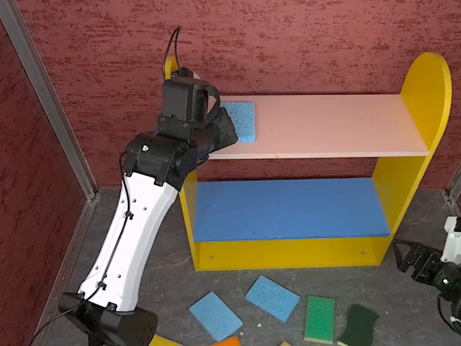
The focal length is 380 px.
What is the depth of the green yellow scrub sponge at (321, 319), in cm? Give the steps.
Actual size ≈ 11.5 cm
Edge pixels: (319, 342), (323, 296)
Apparent size = sqrt((323 - 319)^2 + (342 - 296)^2) = 46 px
Depth = focal length * actual size / apparent size = 380 * 11.5 / 46 = 95.0 cm
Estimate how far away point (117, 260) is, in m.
0.495
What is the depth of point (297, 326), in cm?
94.2
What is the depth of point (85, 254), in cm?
109.2
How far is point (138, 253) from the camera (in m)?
0.506
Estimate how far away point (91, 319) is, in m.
0.544
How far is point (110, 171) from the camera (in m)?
1.231
